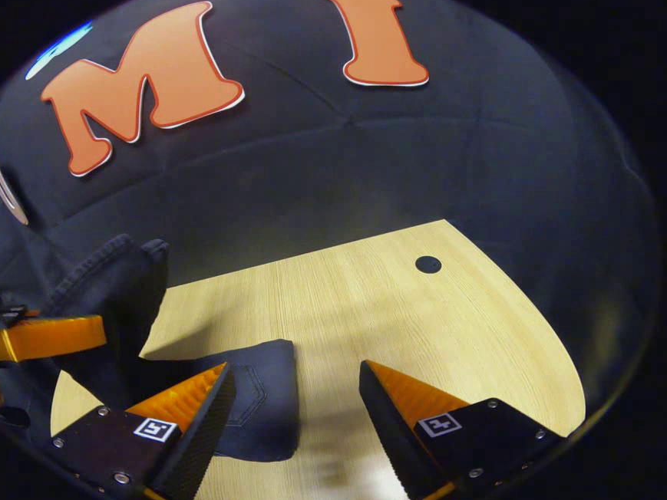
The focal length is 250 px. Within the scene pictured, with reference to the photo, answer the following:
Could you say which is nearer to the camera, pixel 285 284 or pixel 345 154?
pixel 345 154

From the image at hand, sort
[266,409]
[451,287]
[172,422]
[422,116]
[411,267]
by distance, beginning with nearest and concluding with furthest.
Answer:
1. [172,422]
2. [266,409]
3. [422,116]
4. [451,287]
5. [411,267]

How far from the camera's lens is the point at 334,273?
20.40 inches

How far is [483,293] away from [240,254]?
1.707 ft

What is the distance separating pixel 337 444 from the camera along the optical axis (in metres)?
0.23

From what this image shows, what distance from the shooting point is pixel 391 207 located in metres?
0.54

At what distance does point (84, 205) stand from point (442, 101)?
745mm

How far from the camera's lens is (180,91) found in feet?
0.79

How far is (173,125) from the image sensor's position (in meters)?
0.28

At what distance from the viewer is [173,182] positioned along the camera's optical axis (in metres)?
0.35

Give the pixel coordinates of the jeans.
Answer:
(120, 288)

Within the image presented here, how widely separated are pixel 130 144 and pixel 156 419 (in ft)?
1.42

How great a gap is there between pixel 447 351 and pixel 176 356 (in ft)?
1.58

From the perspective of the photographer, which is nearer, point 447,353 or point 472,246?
point 447,353

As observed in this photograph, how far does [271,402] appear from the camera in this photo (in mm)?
258

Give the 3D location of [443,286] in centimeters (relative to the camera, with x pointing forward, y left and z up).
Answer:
(44.7, -21.8, -7.6)

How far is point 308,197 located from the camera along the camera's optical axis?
1.505ft

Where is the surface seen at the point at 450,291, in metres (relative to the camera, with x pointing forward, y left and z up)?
(0.434, -0.228, -0.086)

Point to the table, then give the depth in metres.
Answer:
(411, 311), 0.408 metres
